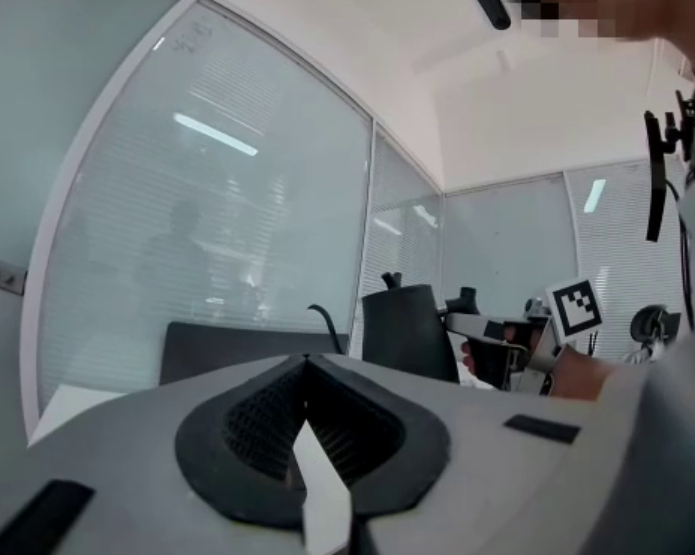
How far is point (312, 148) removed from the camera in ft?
3.136

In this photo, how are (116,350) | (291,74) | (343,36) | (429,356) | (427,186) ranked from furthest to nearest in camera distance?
(427,186), (343,36), (291,74), (116,350), (429,356)

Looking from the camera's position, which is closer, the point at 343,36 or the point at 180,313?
the point at 180,313

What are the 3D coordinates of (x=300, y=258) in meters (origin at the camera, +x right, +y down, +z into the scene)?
(-0.196, -0.080, 0.929)

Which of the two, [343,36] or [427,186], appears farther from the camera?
[427,186]

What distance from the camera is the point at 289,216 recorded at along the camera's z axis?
0.879m

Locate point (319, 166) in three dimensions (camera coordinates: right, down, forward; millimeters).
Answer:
(-121, -532, 995)

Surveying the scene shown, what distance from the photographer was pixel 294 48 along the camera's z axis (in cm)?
82.1

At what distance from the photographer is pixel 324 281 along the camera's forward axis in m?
1.041

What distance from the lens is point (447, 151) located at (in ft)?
7.555

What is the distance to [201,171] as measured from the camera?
0.597m

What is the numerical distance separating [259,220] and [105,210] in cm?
51.9

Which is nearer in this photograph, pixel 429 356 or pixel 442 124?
pixel 429 356

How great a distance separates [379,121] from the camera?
4.551 feet

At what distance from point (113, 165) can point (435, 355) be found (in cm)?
88.6

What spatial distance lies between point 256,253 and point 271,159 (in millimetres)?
398

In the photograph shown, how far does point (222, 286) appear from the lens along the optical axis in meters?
0.688

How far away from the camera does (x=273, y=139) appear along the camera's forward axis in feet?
2.608

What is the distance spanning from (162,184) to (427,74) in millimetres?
3110

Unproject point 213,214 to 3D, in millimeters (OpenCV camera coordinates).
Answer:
(-444, -204, 646)

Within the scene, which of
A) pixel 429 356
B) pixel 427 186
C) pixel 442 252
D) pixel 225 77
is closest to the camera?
pixel 429 356

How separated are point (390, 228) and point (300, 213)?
0.724m

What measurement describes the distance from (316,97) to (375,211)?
736 mm
